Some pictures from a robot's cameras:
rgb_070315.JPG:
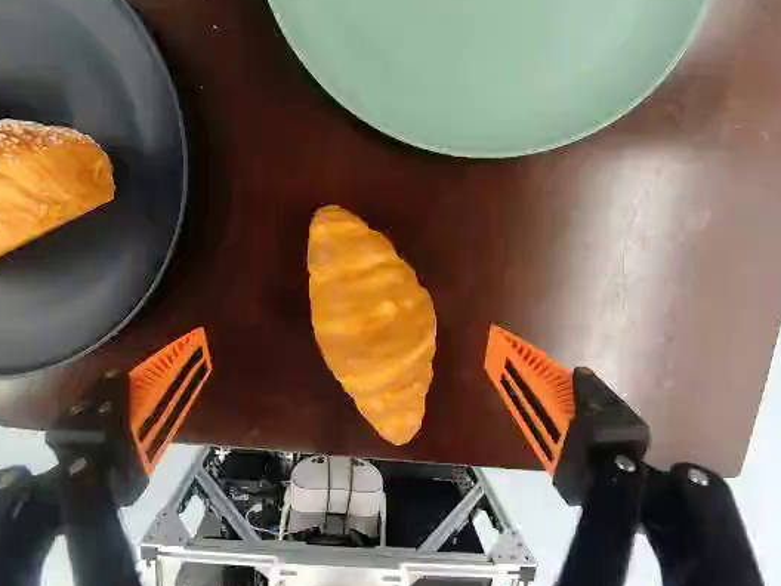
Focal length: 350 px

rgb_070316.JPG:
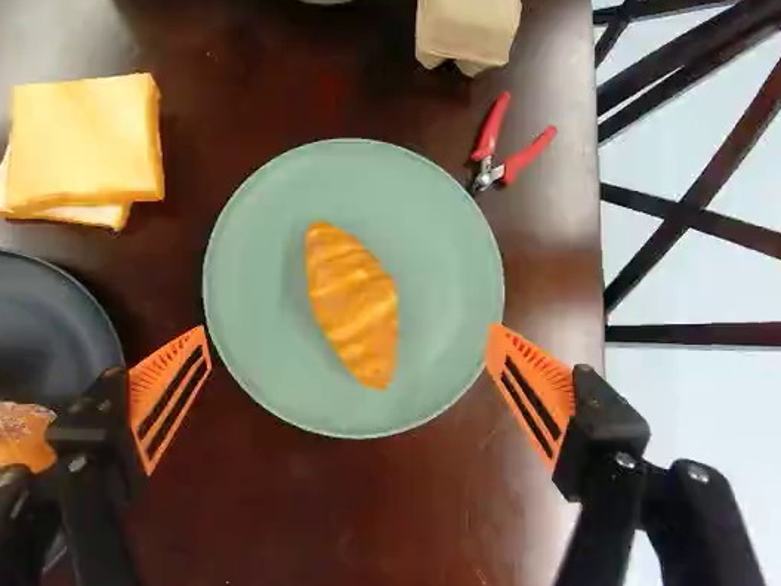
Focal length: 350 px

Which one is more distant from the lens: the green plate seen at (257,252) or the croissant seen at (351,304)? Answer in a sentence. That's the green plate.
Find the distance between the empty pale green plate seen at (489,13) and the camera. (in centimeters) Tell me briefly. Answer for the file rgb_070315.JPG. Close to 20.0 centimeters.
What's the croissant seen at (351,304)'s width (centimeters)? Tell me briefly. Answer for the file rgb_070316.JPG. About 6.7 centimeters, judging by the image.
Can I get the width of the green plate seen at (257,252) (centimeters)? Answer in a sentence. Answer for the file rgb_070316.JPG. I'd put it at 25.9 centimeters.
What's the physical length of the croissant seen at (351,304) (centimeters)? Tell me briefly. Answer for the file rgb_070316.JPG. Roughly 12.2 centimeters.
